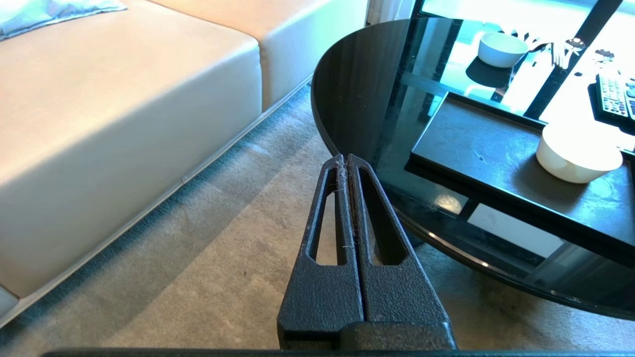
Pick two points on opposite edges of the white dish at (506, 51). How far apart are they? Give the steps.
True size ≈ 10.4 cm
Endpoints: (479, 45), (522, 55)
Size in pixels = √((522 - 479)² + (55 - 45)²) = 44 px
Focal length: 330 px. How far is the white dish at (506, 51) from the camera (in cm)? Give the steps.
Depth = focal length × true size / size in pixels = 330 × 10.4 / 44 = 78.0 cm
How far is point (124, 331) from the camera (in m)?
0.760
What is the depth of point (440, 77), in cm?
77.1
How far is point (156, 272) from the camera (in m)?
0.866
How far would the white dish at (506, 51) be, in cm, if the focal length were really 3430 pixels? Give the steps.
Depth = focal length × true size / size in pixels = 3430 × 10.4 / 44 = 810.7 cm
